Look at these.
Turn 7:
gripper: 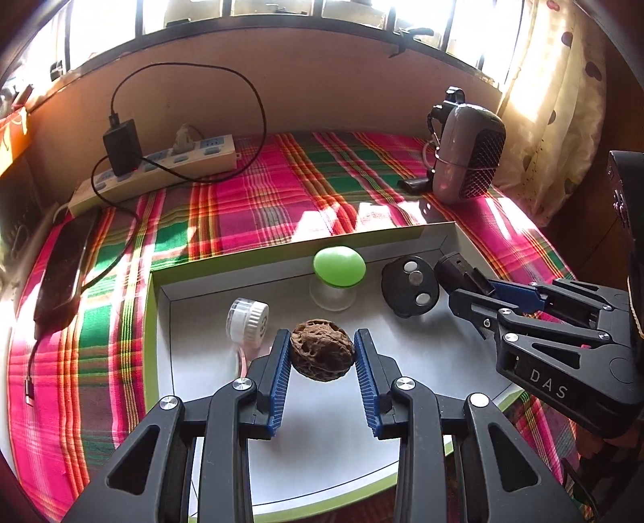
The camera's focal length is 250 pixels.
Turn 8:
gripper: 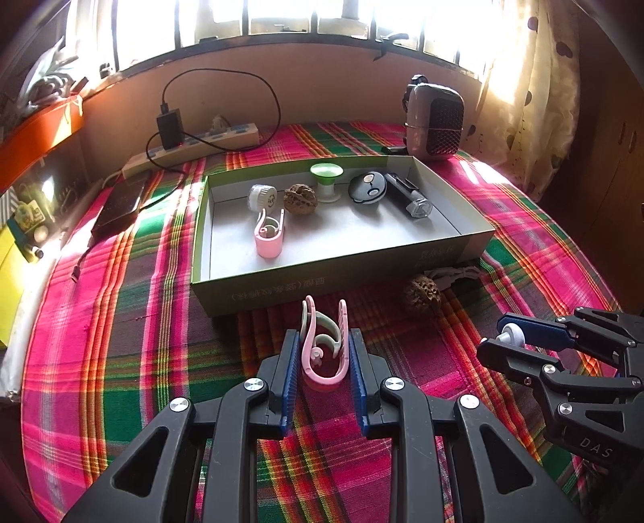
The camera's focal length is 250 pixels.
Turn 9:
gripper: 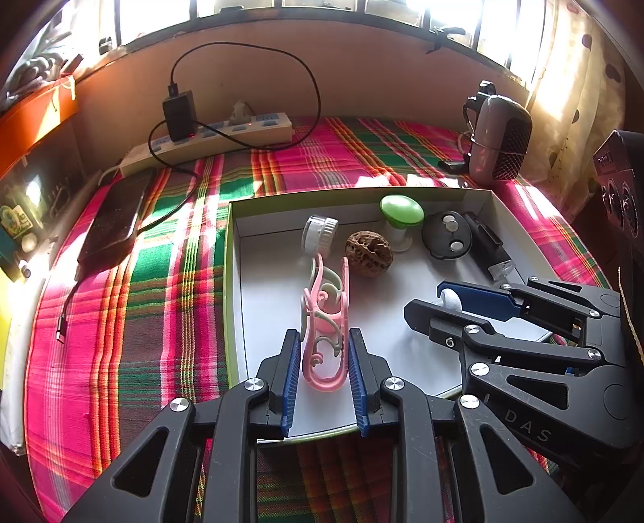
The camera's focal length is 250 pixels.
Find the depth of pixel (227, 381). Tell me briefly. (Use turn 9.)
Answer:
Around 120 mm.
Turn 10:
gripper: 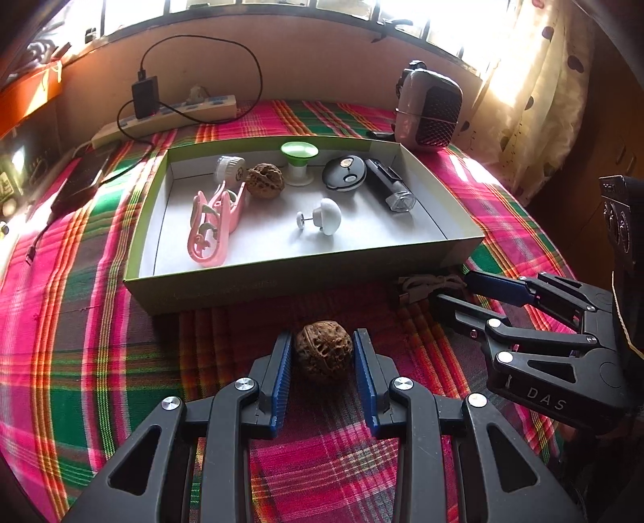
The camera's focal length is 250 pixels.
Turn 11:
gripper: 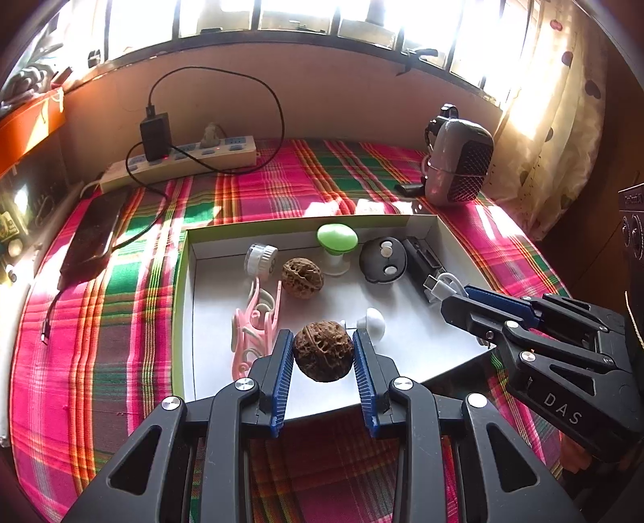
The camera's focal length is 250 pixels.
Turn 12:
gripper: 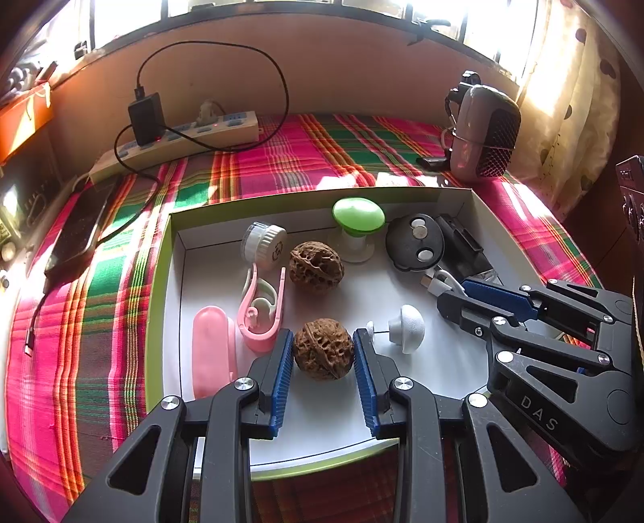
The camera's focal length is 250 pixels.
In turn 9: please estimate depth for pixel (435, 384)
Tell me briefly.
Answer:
123 mm or so.
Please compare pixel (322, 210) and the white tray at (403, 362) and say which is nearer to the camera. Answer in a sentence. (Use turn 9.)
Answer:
The white tray at (403, 362) is closer to the camera.
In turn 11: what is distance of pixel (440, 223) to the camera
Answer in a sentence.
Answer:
That's 230 mm.
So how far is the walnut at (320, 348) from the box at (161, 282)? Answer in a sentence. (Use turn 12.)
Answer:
I'd say 89 mm.
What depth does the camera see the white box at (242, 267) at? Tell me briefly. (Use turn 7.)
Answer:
Looks like 154 mm.
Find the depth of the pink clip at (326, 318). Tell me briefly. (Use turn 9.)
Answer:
Maybe 115 mm.
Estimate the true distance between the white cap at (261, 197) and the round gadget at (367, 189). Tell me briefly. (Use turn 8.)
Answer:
Best guess: 105 mm.
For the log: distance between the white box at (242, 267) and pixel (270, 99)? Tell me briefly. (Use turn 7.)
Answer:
Approximately 322 mm.
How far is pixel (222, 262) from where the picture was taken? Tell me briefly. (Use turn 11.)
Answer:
198 mm, roughly.
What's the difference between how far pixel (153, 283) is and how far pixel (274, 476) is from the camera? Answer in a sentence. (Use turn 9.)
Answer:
My estimate is 63 mm.
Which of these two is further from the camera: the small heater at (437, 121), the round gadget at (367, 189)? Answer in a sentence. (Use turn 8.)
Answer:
That's the small heater.
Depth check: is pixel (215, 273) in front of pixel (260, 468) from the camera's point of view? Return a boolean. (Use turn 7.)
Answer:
False
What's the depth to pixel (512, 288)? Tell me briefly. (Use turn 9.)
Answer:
Approximately 117 mm.
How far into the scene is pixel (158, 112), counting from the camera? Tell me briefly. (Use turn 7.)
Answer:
255 mm or so.
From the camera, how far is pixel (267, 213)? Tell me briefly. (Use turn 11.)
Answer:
Maybe 252 mm.
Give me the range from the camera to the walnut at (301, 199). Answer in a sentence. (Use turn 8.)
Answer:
It's roughly 209 mm from the lens.
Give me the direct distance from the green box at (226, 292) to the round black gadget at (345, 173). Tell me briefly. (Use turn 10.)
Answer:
Best guess: 148 mm.
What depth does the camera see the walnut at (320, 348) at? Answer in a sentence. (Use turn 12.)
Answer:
The depth is 104 mm.
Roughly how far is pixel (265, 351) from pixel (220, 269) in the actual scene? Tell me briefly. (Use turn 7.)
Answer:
~58 mm
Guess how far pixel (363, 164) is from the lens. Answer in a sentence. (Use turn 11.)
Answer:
Its depth is about 379 mm.
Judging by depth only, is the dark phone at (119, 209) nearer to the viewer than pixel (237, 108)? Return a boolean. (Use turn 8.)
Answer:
True
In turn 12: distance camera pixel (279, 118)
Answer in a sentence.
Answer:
The depth is 341 mm.
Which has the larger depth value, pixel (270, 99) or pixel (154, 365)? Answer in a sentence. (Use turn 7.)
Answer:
Pixel (270, 99) lies farther out.
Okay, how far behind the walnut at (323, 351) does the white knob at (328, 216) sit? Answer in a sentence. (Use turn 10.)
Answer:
That's about 58 mm.
